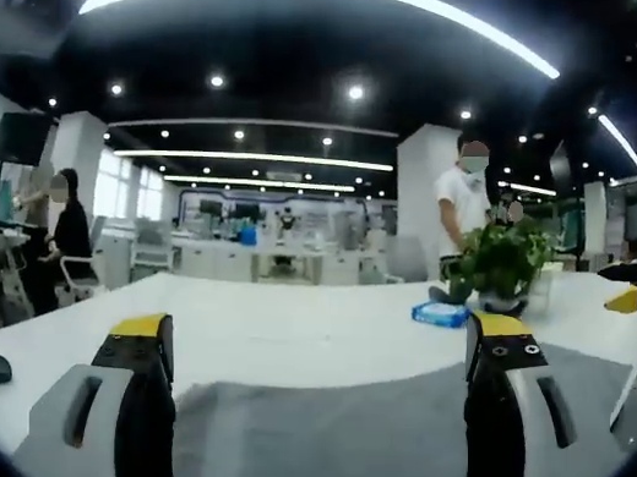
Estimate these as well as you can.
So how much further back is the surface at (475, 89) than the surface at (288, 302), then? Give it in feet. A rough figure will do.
6 ft.
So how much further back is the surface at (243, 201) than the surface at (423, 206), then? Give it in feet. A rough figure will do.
6 ft.
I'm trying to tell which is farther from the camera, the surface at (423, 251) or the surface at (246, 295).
The surface at (423, 251).
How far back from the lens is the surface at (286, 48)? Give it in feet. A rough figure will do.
7 ft.
